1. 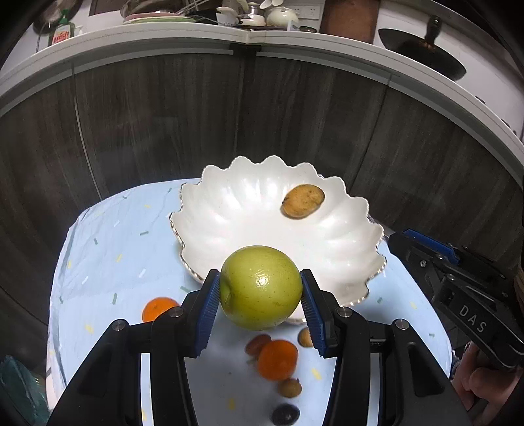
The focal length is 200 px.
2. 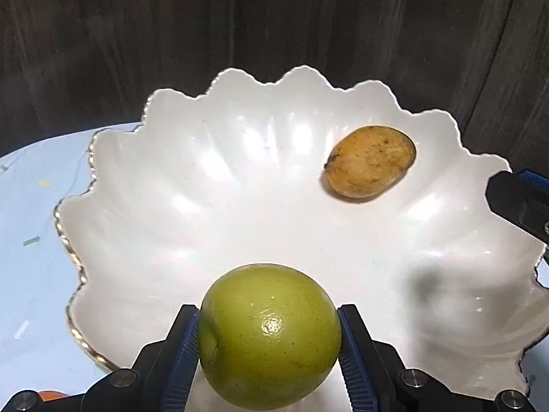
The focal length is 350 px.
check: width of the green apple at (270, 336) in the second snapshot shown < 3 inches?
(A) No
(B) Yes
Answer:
B
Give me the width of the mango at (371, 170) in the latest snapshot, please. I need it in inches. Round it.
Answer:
2 inches
